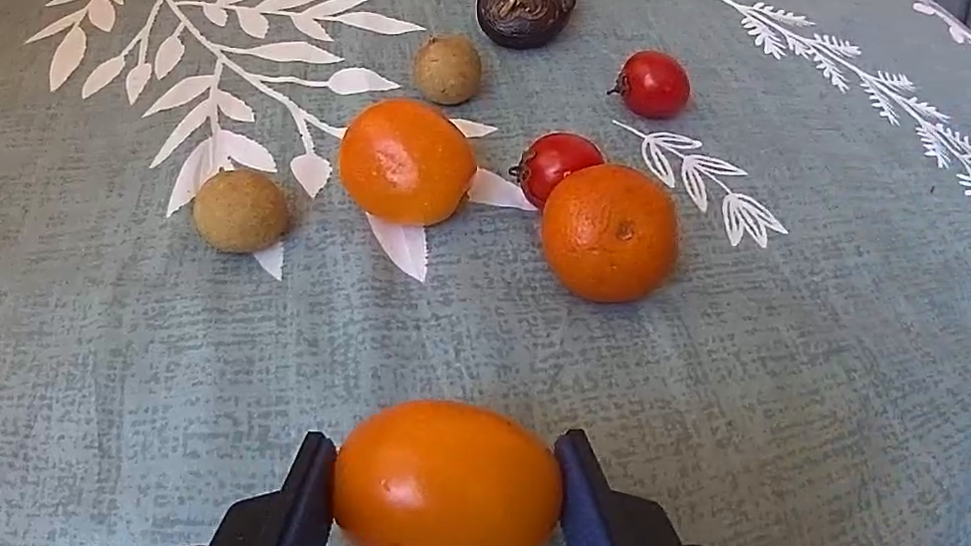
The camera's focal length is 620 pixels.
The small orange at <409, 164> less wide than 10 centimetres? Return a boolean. True
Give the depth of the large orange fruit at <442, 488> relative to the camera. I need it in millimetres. The z-distance from the camera to the large orange fruit at <442, 488> is 98 millimetres.
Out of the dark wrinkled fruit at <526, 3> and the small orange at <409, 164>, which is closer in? Of the dark wrinkled fruit at <526, 3> and the small orange at <409, 164>, the lower depth value goes to the small orange.
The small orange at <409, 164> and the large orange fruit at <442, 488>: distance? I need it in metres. The distance of the small orange at <409, 164> from the large orange fruit at <442, 488> is about 0.102 metres.
